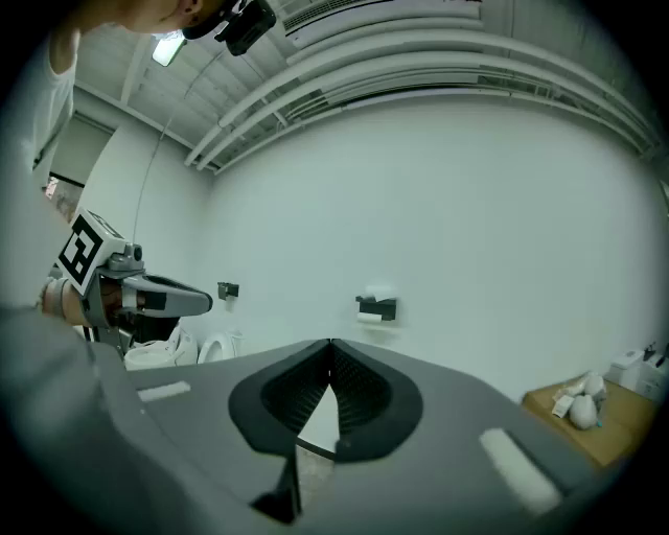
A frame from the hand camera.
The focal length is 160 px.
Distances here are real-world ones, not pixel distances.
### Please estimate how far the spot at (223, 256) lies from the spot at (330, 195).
approximately 113.7 cm

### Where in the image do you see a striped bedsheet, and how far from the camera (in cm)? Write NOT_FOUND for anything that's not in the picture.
NOT_FOUND

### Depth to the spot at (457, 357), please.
approximately 50.0 cm

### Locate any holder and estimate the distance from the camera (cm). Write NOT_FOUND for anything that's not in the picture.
(377, 308), 64.0 cm

